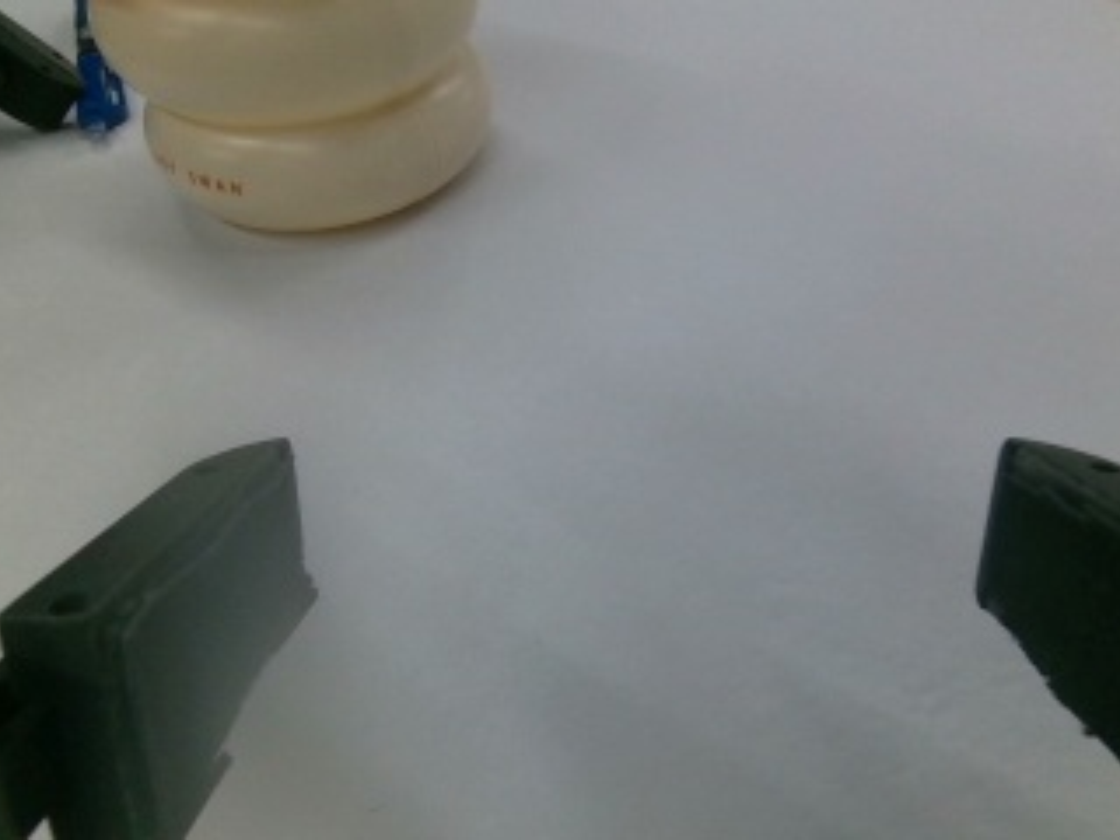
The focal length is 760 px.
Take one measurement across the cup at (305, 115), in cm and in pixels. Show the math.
Actual size: about 9.3 cm
Edge pixels: (145, 115), (488, 115)
Apparent size = 488 - 145 = 343 px
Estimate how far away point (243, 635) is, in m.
0.077
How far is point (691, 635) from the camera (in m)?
0.133
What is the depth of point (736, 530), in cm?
14.7
